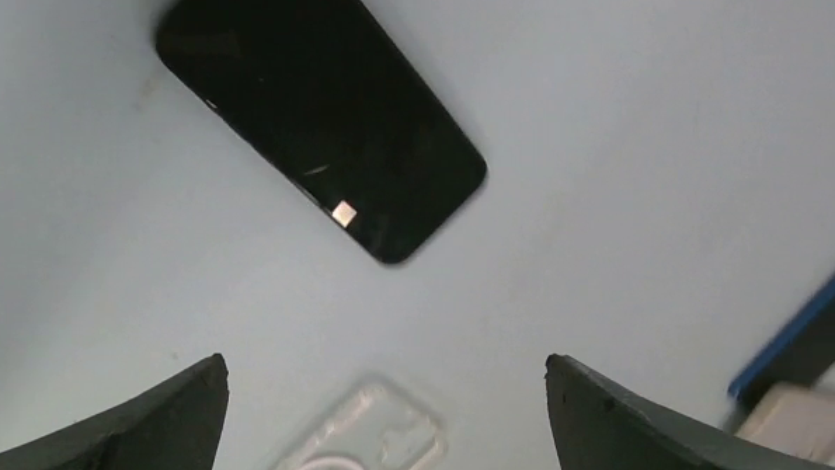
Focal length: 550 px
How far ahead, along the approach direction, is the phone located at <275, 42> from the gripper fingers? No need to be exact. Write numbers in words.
thirteen centimetres
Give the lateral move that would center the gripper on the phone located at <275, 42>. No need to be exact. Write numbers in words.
left by four centimetres
